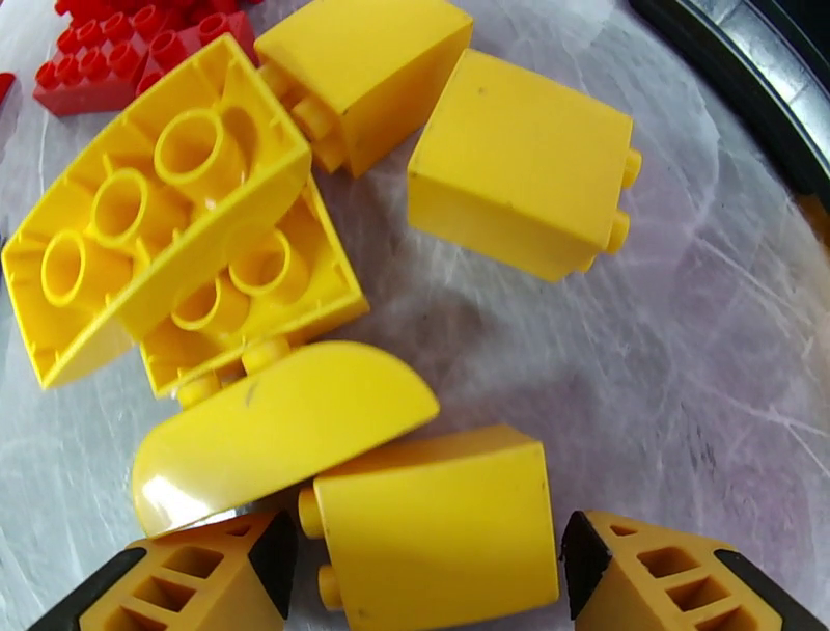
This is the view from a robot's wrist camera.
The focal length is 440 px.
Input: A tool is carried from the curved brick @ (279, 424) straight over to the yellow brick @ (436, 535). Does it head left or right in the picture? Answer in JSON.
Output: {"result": "right"}
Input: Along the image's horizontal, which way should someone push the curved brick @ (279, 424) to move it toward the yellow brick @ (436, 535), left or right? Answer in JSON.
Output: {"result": "right"}
